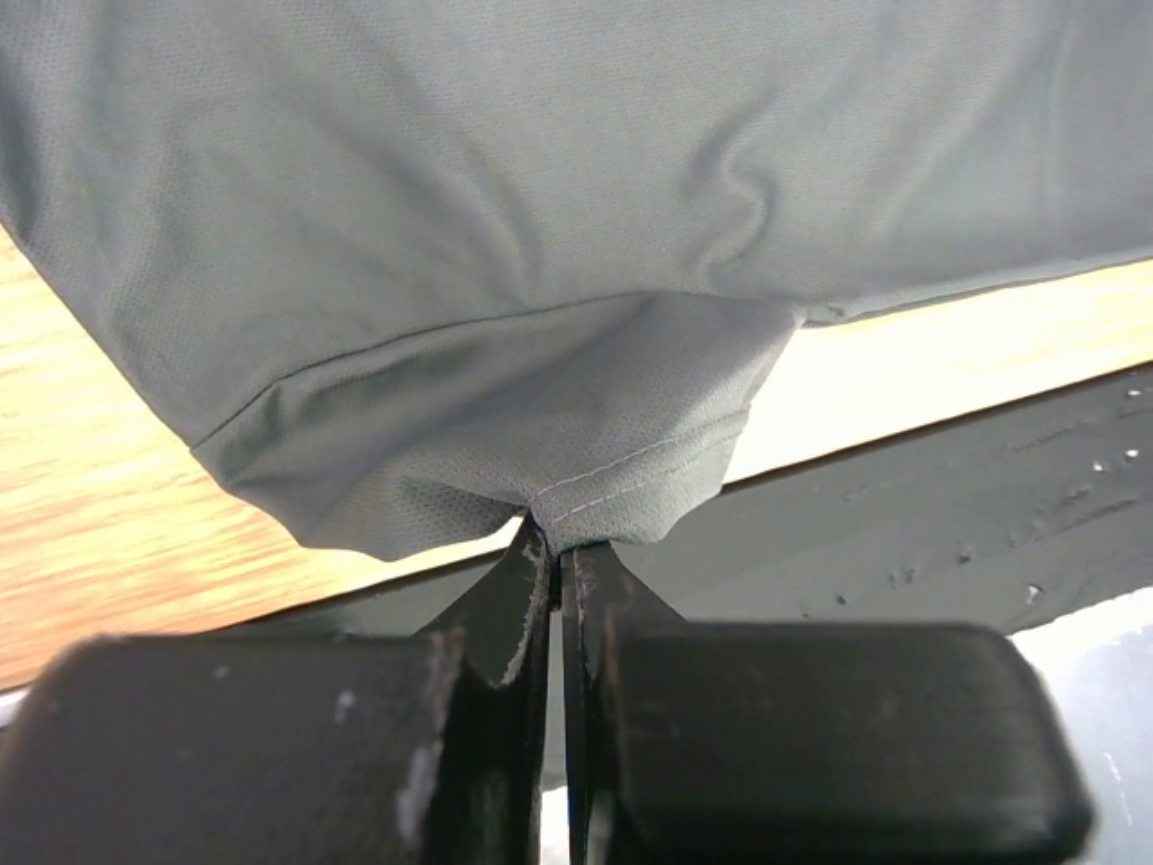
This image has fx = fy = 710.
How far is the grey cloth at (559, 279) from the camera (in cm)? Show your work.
Physical span ≈ 31.7 cm
Edges: (45, 279), (1040, 279)
Span in pixels = 1040 - 45 = 995 px
Distance = focal length · physical span / span in pixels = 710 · 31.7 / 995 = 22.6 cm
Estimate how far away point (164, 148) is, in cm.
18.2
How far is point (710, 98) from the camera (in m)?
0.211
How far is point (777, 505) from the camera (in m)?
0.260
